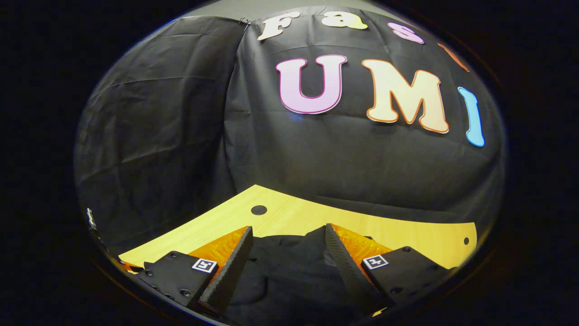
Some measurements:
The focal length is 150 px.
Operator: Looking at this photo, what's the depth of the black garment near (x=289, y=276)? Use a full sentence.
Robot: Looking through the camera, the black garment near (x=289, y=276) is about 0.224 m away.
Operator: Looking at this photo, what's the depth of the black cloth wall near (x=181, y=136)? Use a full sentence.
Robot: Looking through the camera, the black cloth wall near (x=181, y=136) is about 0.544 m away.
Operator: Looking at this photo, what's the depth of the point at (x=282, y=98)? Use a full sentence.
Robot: Looking through the camera, the point at (x=282, y=98) is about 0.549 m away.
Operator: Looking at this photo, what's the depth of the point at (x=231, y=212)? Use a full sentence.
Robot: Looking through the camera, the point at (x=231, y=212) is about 0.438 m away.
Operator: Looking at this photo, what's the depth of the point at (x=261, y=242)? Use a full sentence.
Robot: Looking through the camera, the point at (x=261, y=242) is about 0.315 m away.
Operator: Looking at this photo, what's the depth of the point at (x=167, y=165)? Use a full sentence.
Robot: Looking through the camera, the point at (x=167, y=165) is about 0.511 m away.
